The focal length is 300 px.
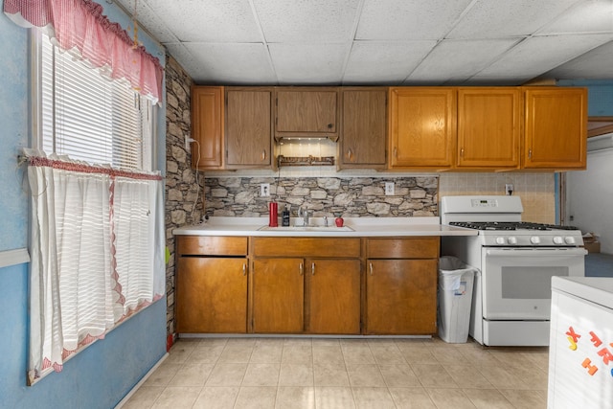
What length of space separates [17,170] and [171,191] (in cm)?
130

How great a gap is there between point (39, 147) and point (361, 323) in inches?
94.4

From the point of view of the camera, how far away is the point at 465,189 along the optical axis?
10.5ft

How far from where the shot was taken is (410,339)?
2613 mm

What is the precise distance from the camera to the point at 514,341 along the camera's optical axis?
7.90ft

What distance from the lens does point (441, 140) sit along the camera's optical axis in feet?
9.34

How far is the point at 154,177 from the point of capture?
2066 millimetres

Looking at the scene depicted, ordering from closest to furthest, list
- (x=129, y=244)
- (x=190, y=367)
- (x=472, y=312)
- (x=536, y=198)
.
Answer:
(x=129, y=244)
(x=190, y=367)
(x=472, y=312)
(x=536, y=198)

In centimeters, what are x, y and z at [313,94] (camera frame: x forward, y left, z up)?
(287, -7, 104)

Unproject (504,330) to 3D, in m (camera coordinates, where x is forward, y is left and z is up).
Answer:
(2.41, -1.58, -1.01)

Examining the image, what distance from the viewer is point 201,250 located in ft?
8.39

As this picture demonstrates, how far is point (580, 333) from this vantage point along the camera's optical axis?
99 centimetres

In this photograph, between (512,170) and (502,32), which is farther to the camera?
(512,170)

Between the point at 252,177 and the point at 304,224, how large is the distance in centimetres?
74

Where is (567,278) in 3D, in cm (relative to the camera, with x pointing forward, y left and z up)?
(108, -93, -26)

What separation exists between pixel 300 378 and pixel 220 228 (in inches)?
54.6

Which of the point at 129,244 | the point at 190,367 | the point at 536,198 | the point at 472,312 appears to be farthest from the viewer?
the point at 536,198

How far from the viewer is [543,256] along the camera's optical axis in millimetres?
2395

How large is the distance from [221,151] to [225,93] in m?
0.55

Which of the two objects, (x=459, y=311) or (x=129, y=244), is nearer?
(x=129, y=244)

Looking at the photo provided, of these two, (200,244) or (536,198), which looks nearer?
(200,244)

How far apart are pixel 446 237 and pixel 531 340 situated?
1.10m

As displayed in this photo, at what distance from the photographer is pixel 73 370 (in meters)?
1.42
